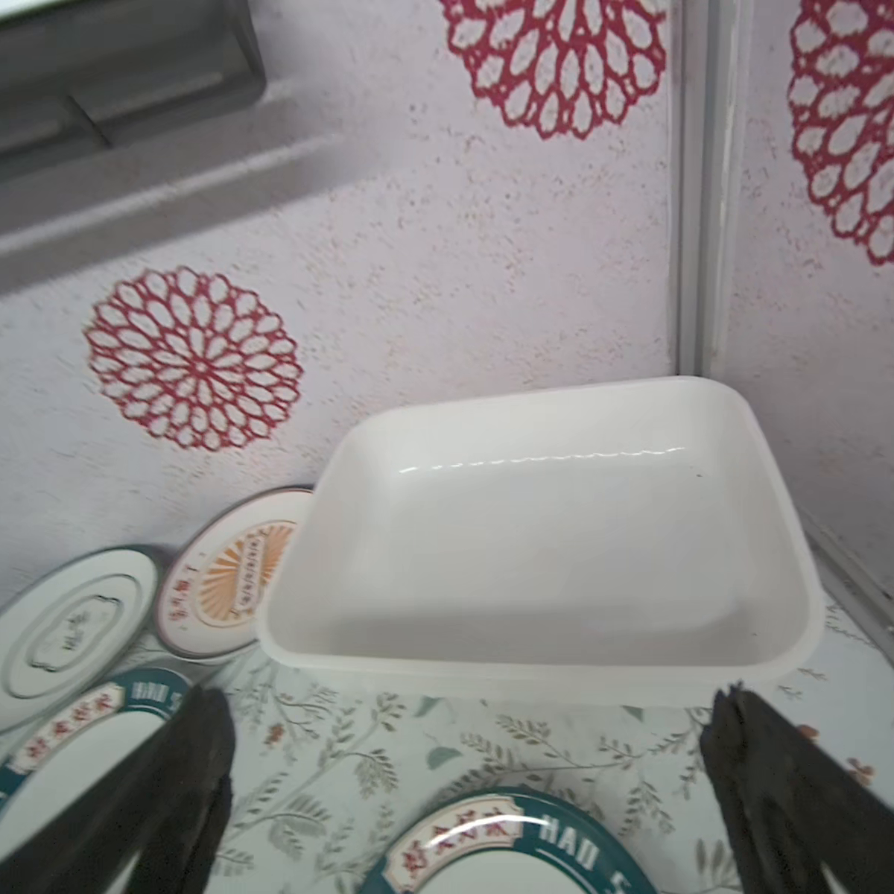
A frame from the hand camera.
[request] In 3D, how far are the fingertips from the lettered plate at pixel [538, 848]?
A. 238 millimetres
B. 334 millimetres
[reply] A.
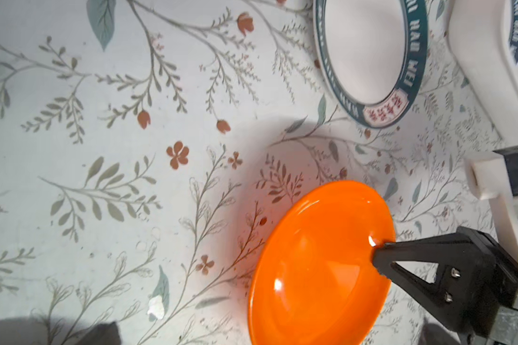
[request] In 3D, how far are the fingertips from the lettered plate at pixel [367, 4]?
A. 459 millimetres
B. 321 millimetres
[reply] B.
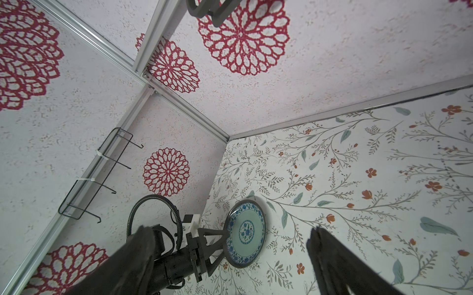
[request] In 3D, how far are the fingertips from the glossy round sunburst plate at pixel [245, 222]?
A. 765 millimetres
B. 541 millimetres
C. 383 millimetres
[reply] C.
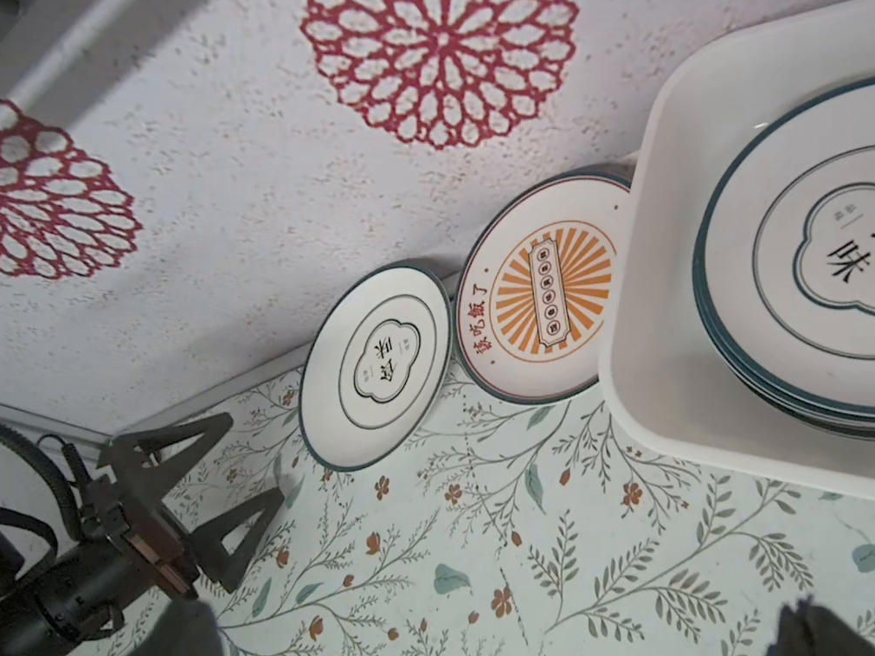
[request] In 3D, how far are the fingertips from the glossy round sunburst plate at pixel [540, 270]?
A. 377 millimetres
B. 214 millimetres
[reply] A.
